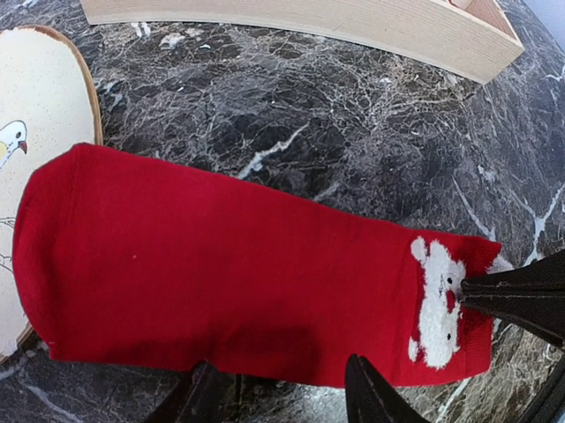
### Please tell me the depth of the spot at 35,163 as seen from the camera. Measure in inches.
Approximately 4.5 in.

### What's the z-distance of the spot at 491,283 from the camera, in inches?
Approximately 4.2 in.

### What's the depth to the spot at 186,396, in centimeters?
Approximately 6.4 cm.

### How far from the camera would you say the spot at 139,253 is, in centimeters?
Approximately 10.4 cm.

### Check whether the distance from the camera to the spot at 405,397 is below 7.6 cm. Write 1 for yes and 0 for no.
0

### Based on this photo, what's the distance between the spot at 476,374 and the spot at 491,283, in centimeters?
Approximately 6.4 cm.

